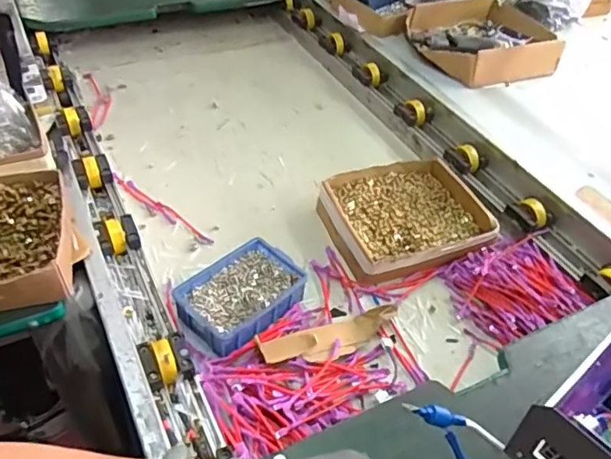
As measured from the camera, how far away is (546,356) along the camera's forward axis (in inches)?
23.45

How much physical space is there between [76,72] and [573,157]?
925mm

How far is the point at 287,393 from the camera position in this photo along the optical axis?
611 millimetres

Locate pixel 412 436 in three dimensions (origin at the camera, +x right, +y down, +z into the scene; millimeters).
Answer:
(99, 191, 514)

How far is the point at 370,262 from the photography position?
2.383ft

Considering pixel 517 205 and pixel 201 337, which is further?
pixel 517 205

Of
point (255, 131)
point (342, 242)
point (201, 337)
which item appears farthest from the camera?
point (255, 131)

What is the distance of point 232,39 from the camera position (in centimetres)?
127.2

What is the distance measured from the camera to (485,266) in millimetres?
753

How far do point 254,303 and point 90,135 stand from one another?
1.516ft

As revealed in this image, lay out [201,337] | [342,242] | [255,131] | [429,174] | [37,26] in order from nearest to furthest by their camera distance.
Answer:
1. [201,337]
2. [342,242]
3. [429,174]
4. [255,131]
5. [37,26]

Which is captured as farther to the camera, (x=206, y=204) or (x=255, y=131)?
(x=255, y=131)

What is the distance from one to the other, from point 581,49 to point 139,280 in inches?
38.53

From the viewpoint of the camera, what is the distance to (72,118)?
2.991ft

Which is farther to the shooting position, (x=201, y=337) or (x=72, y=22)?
(x=72, y=22)

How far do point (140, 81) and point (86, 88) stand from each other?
103 millimetres

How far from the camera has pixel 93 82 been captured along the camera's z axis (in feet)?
3.58

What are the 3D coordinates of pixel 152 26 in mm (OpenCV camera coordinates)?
(-347, -462, 1256)

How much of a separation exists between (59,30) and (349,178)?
69.9cm

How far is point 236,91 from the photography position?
1.09m

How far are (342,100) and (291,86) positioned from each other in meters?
0.11

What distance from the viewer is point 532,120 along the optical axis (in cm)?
95.9

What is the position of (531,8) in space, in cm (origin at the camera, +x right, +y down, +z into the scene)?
(48.7, -47.7, 119.4)
